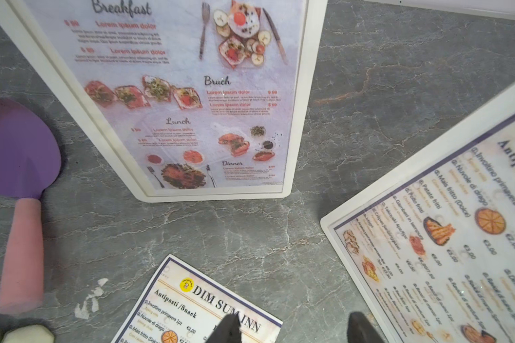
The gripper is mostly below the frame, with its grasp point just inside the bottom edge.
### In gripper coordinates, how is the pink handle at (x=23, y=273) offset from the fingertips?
In the end effector's own frame, reaching the pink handle at (x=23, y=273) takes a move of 230 millimeters to the left, 56 millimeters down and 86 millimeters forward.

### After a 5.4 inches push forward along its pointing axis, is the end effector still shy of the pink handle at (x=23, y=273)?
no

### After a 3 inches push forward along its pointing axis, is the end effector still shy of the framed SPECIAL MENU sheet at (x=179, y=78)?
yes

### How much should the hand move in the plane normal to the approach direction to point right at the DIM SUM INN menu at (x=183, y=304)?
The alignment correction needed for the DIM SUM INN menu at (x=183, y=304) in the gripper frame is 108 millimeters to the left and 109 millimeters down.

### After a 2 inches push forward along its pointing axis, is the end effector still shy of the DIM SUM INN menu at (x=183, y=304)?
yes

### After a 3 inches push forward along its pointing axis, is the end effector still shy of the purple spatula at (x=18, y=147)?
yes

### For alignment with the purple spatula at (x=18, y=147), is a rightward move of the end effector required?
no

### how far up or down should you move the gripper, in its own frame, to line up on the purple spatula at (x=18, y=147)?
In the end effector's frame, the vertical correction needed to align with the purple spatula at (x=18, y=147) is 23 millimeters up.

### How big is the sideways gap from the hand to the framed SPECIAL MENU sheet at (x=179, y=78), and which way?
To line the gripper up with the framed SPECIAL MENU sheet at (x=179, y=78), it needs to move 71 millimeters to the left.

